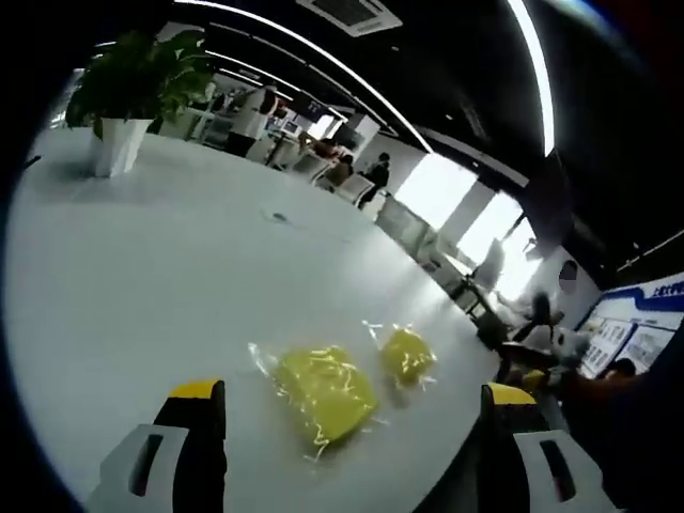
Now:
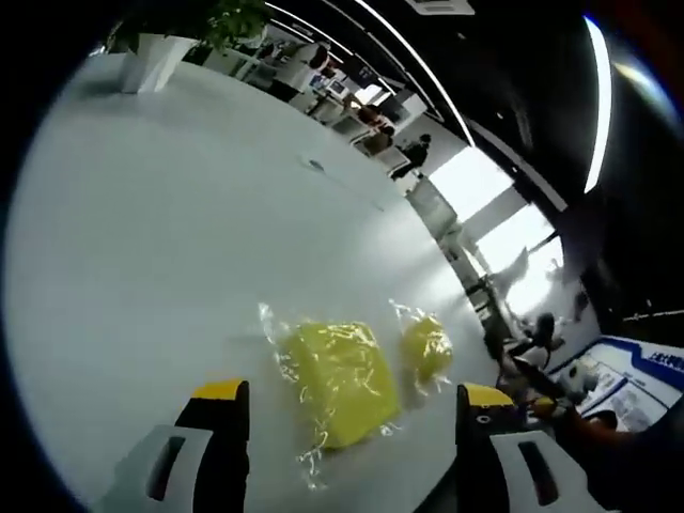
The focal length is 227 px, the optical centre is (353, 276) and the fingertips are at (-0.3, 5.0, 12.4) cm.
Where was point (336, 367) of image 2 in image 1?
[315, 381]
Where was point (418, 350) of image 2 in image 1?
[396, 358]
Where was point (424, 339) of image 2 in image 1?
[400, 348]
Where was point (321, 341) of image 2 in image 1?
[301, 363]
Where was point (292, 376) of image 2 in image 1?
[283, 393]
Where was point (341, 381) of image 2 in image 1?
[321, 391]
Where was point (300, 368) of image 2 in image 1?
[287, 386]
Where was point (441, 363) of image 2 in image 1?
[423, 366]
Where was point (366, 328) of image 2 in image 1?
[339, 348]
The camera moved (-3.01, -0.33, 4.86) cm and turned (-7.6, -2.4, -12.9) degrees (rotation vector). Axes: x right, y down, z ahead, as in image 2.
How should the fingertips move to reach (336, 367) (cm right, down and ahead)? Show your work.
Match in image 1: (315, 381)
Lens distortion: too large to triangulate
Estimated depth ≈ 14.2 cm
Right of the camera ≈ -1.2 cm
Down from the camera ≈ 6.0 cm
From the fingertips = (right, down, depth) − fingertips = (-1.2, 6.0, 14.2) − (-0.3, 5.0, 12.4) = (-0.9, 1.0, 1.8) cm
Is that point where the fingertips would close? no
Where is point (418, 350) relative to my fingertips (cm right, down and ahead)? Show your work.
Match in image 1: (396, 358)
Lens distortion: small
Without the rotation = (396, 358) rotated by (7.6, 2.4, 12.9) degrees = (388, 334)
Disparity in x = 388 − 418 = -30 px
Pixels from centre = 388 − 353 = 35 px
Depth = (focal length × move right − pixels from centre × move ahead) ÷ disparity = (227 × (-3.01) − 35 × 4.86) ÷ (-30) = (-683.27 − 170.1) ÷ (-30) = -853.37 ÷ (-30) = 28.4 cm
Right of the camera ≈ 8.7 cm
Down from the camera ≈ 9.8 cm
From the fingertips = (right, down, depth) − fingertips = (8.7, 9.8, 28.4) − (-0.3, 5.0, 12.4) = (9.0, 4.8, 16.0) cm
Is that point where the fingertips would close? no
